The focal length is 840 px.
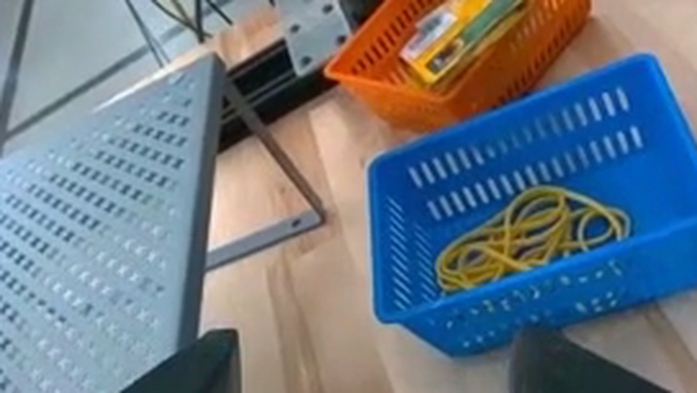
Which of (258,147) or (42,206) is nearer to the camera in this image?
(42,206)

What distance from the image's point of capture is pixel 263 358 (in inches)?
18.75

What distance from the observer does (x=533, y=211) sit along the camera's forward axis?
440 millimetres

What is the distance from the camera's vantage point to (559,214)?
0.428m

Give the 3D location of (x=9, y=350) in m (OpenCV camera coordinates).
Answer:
(-0.149, 0.068, 0.356)

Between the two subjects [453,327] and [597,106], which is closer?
[453,327]

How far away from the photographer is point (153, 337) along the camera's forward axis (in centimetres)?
31.6

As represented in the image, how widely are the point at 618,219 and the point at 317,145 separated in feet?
0.779

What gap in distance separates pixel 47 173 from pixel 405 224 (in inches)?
7.80

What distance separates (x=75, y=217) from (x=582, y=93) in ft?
0.845

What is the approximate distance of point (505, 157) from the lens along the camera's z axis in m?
0.445

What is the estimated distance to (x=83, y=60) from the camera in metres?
3.124

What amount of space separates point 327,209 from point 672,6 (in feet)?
0.793

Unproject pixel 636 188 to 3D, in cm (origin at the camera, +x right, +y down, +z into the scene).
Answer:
(14.3, -0.4, 42.4)

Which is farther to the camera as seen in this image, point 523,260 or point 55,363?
point 523,260

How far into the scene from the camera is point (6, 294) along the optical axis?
388 mm

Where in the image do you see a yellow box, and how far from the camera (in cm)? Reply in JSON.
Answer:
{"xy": [461, 21], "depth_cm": 52.2}

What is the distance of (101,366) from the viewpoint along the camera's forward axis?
31.9 centimetres
